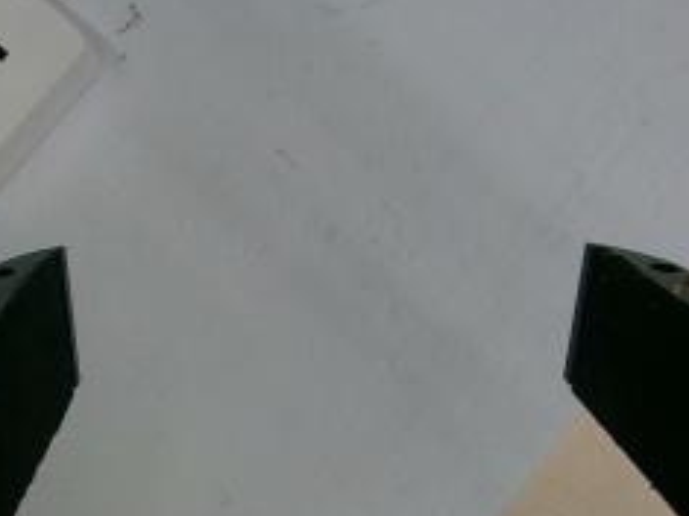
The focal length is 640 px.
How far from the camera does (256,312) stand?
29.2cm

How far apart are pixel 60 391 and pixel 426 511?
243 millimetres

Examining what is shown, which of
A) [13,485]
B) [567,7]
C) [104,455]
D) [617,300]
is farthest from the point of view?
[567,7]

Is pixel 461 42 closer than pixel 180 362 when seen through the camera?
No

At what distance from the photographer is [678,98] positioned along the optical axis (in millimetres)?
330

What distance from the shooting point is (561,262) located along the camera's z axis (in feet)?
1.04

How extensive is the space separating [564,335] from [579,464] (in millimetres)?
62

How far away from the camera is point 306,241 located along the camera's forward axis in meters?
0.30

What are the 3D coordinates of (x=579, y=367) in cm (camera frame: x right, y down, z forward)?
(3.9, 1.9, 11.5)

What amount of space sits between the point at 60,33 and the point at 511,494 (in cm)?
28.8

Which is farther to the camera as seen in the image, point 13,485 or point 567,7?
point 567,7

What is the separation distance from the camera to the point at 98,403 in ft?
0.91

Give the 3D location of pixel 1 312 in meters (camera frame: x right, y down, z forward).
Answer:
(-0.043, 0.007, 0.075)

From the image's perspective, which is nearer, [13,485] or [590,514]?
[13,485]

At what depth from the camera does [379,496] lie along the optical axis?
30.0 cm

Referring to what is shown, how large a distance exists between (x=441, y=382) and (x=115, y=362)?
150mm

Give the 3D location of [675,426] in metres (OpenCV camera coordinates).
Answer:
(0.042, 0.021, 0.088)

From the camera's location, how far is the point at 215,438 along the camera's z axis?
287 mm

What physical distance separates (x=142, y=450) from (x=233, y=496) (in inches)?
1.83

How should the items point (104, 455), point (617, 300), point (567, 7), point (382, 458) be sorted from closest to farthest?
point (617, 300)
point (104, 455)
point (382, 458)
point (567, 7)

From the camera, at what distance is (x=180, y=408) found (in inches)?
11.21

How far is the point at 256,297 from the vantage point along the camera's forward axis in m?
0.29
